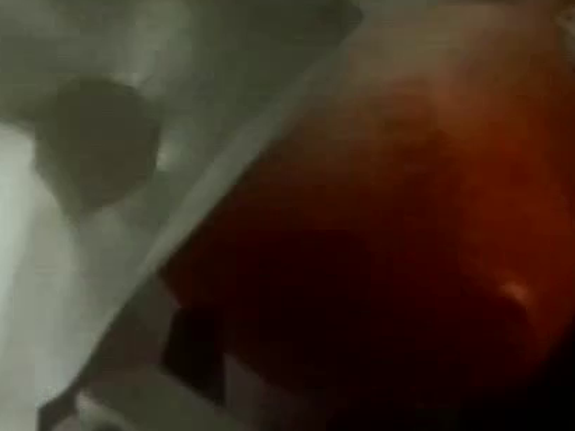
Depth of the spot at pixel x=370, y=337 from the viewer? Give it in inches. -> 7 inches.
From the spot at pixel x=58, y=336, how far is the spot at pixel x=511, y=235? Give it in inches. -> 3 inches.
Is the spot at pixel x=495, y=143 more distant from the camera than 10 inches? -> No.
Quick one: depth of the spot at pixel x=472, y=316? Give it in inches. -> 6 inches.
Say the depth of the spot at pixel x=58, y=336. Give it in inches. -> 6 inches.
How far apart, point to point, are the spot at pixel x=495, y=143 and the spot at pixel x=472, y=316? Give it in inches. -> 1 inch.
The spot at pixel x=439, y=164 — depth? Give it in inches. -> 6 inches.
